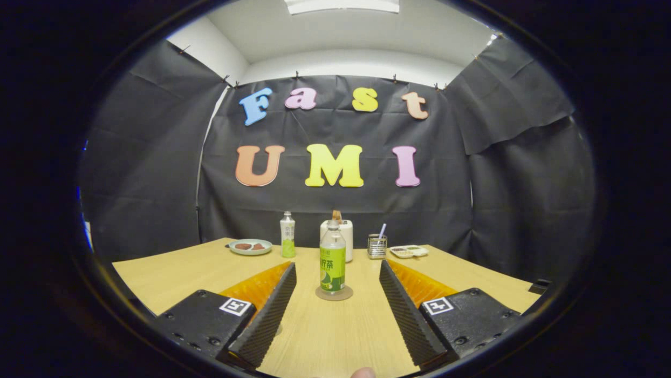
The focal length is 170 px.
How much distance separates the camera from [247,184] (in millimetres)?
952

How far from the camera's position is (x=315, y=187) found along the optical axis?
0.96 meters

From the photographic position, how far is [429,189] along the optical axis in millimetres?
927

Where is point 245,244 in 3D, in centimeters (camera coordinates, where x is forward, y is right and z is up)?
(69.7, -42.3, -29.3)

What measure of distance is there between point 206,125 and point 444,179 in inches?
67.38

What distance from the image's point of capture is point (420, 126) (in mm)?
991

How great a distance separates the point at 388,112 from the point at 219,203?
1.29 meters

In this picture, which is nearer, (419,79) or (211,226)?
(211,226)

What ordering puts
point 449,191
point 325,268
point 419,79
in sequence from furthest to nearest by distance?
point 419,79 → point 449,191 → point 325,268

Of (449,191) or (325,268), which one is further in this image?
(449,191)

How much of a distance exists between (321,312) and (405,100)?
137.9cm

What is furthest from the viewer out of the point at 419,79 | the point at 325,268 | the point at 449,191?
the point at 419,79

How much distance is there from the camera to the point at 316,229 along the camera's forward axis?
92.1 centimetres

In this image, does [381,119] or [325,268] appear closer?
[325,268]

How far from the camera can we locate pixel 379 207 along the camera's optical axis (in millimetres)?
945

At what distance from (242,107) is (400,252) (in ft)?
4.87

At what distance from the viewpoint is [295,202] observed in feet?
3.10

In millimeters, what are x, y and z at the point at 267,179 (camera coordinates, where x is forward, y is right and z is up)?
(961, -395, 65)

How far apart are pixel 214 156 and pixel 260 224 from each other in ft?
2.07

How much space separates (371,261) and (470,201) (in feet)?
2.50

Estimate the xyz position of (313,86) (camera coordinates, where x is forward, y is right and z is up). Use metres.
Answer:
(1.057, -0.170, 0.870)

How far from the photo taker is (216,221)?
35.70 inches

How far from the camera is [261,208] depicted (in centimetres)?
92.9
